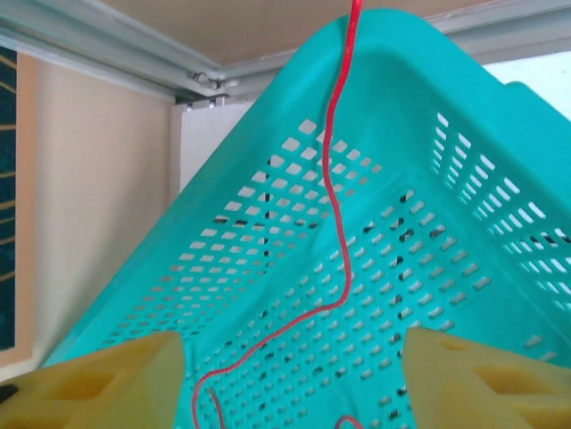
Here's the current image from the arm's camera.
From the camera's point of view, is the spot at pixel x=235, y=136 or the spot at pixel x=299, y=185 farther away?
the spot at pixel x=299, y=185
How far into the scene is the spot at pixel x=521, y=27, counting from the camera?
18.3 centimetres
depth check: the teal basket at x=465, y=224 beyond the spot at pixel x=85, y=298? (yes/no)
no
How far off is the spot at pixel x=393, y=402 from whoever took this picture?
21.9 centimetres
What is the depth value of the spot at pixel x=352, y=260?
23.1 centimetres
